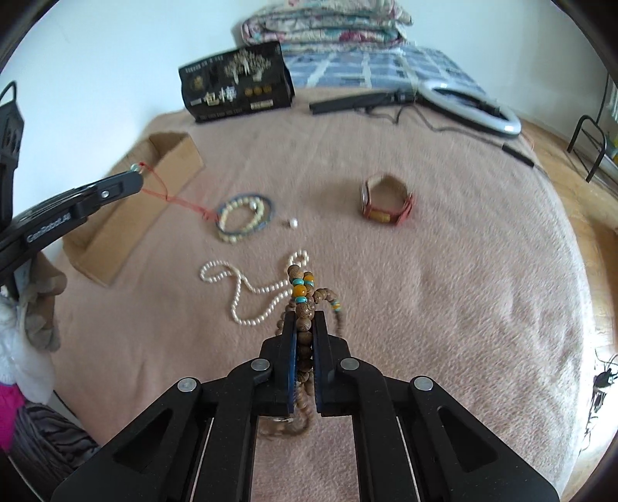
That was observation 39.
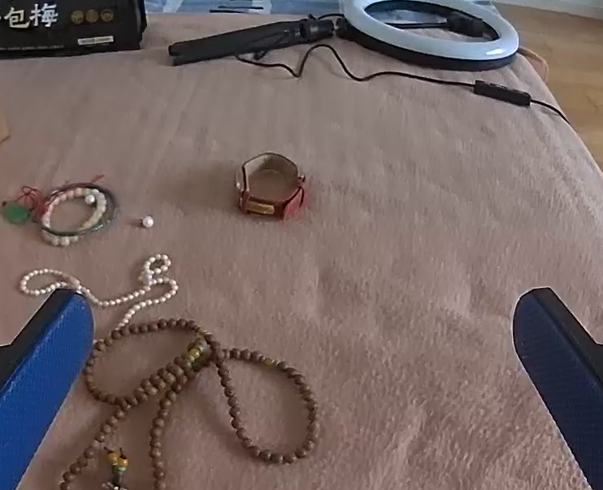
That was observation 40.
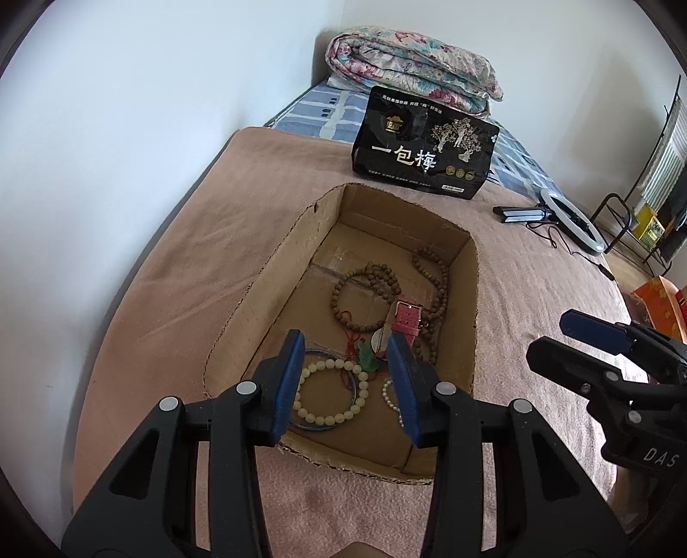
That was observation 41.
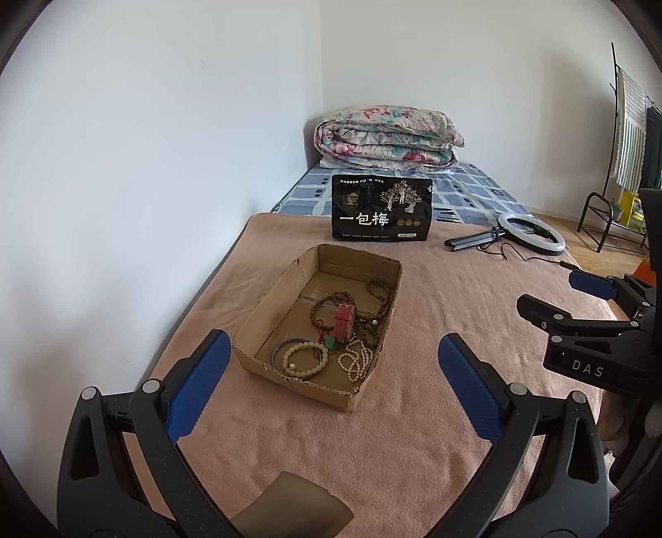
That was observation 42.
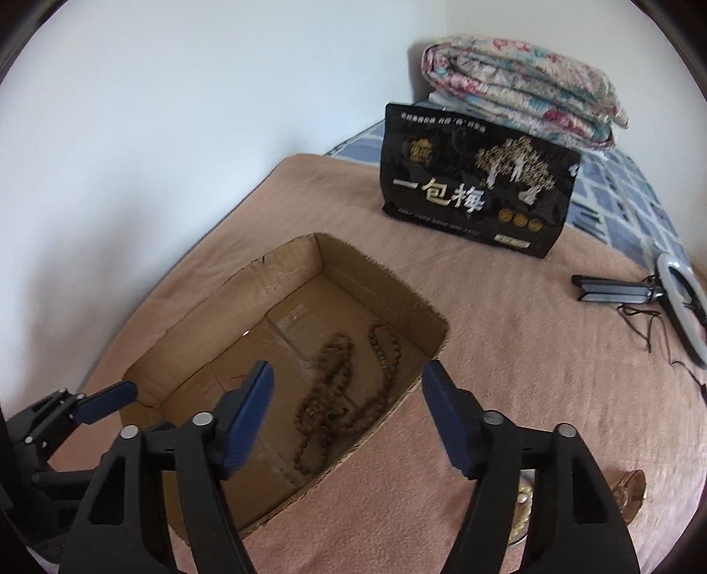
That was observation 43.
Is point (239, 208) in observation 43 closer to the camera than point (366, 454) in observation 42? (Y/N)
N
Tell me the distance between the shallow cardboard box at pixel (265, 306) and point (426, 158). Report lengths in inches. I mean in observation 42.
43.4
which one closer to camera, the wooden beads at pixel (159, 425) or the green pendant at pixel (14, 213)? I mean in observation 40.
wooden beads
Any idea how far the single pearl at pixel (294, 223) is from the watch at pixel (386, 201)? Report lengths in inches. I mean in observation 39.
4.0
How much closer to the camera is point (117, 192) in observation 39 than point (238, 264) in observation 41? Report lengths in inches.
5.3
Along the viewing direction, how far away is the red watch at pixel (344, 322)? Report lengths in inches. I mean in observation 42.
12.8
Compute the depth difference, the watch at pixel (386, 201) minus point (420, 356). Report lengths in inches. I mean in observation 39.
3.2
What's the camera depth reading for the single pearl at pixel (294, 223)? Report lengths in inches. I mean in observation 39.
9.5
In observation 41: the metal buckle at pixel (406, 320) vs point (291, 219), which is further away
point (291, 219)
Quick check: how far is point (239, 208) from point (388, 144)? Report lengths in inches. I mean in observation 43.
10.2
